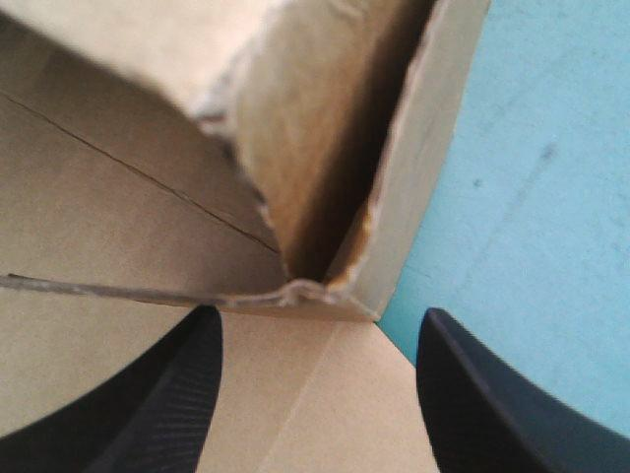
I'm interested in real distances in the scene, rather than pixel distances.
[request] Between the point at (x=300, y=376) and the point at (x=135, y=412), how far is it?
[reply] It's about 17.2cm.
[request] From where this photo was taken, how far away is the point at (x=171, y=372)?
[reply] Roughly 8.7cm from the viewpoint.
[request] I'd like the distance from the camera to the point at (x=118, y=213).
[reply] 26.6cm or so.
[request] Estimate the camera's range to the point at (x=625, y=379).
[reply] That's 22.1cm.
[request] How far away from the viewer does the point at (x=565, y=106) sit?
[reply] Its depth is about 25.1cm.
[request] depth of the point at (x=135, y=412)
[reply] Maybe 7.4cm.
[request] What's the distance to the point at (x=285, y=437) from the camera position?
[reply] Looks like 23.2cm.
